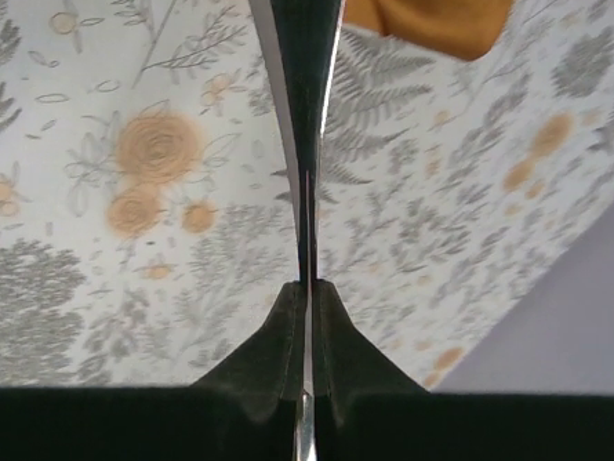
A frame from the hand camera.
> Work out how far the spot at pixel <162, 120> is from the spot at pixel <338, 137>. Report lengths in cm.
11.0 cm
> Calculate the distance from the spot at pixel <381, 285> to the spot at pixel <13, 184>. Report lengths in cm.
29.2 cm
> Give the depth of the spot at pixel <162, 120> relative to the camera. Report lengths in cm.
27.5 cm
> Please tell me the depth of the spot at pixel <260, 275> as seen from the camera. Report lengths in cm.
38.3 cm
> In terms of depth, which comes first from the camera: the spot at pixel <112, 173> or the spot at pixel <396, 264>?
the spot at pixel <112, 173>
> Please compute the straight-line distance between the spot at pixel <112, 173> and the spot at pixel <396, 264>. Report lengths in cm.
24.9 cm
